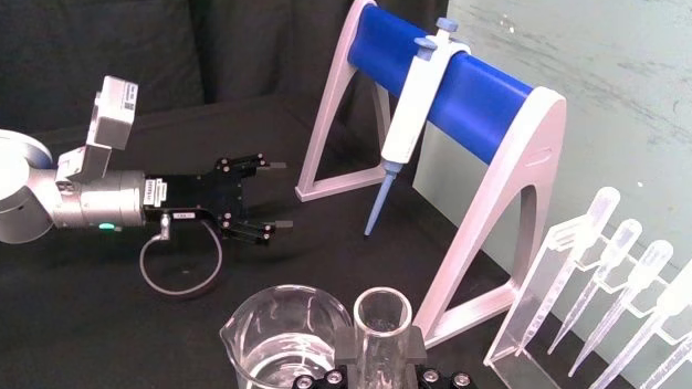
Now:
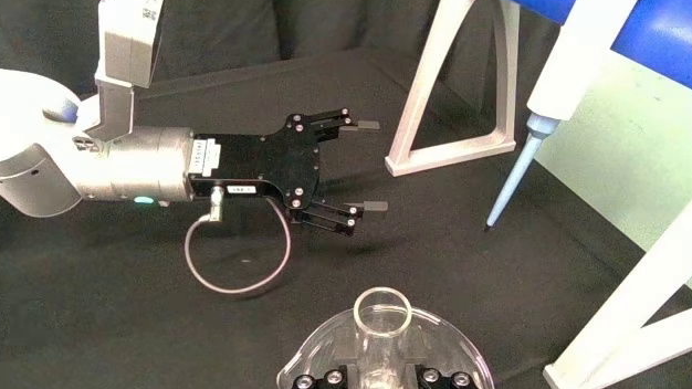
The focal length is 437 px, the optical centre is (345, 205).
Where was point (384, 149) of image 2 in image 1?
[293, 181]
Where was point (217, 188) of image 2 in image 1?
[165, 215]
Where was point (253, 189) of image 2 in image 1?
[193, 215]
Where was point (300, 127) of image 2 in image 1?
[226, 168]
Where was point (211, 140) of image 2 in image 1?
[159, 180]
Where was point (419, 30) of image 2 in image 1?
[324, 79]
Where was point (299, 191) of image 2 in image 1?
[227, 215]
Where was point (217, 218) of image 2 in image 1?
[166, 237]
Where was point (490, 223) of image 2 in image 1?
[367, 234]
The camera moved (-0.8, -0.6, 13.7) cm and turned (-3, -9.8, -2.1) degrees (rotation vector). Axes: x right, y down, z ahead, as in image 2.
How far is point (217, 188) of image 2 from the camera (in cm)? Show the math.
Same point in image 1: (165, 215)
Lens distortion: small
With the camera's turn undone = (165, 215) rotated by (3, 9.8, 2.1) degrees = (248, 187)
Disparity in x = 248 - 217 = 31 px
Pixels from centre = 248 - 345 = -97 px
Depth = (focal length * move right - pixels from centre * move ahead) / disparity = (437 * (-0.8) - (-97) * 13.7) / 31 = (-349.6 - (-1328.9)) / 31 = 979.3 / 31 = 31.6 cm
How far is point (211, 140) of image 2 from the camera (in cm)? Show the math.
Same point in image 1: (159, 180)
Lens distortion: small
With the camera's turn undone = (159, 180) rotated by (3, 9.8, 2.1) degrees = (243, 154)
Disparity in x = 243 - 211 = 32 px
Pixels from centre = 243 - 345 = -102 px
Depth = (focal length * move right - pixels from centre * move ahead) / disparity = (437 * (-0.8) - (-102) * 13.7) / 32 = (-349.6 - (-1397.4)) / 32 = 1047.8 / 32 = 32.7 cm
